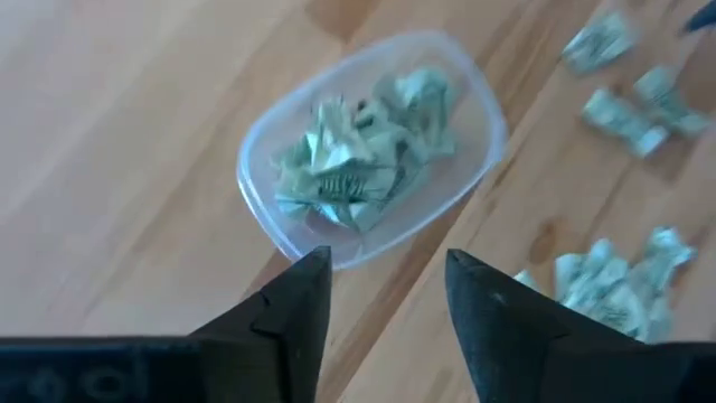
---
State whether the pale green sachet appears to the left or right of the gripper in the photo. right
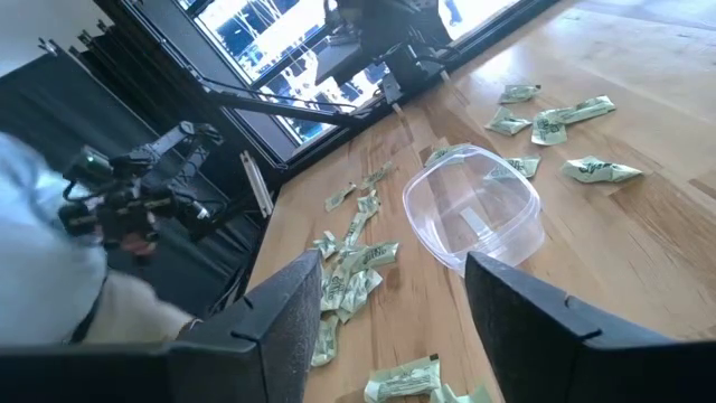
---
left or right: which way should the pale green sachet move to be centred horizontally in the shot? left
